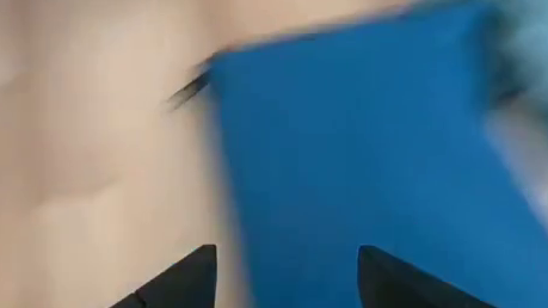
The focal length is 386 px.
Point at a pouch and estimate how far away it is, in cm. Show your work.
Position in the image: (380, 180)
Edges: (242, 244), (517, 182)
Size in pixels = sqrt((517 - 242)**2 + (244 - 182)**2) = 282 px
Physical size ~ 13.1 cm
Distance from the camera = focal length * physical size / size in pixels = 386 * 13.1 / 282 = 17.9 cm
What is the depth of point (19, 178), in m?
0.217
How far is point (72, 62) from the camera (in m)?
0.238
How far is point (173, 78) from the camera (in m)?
0.243
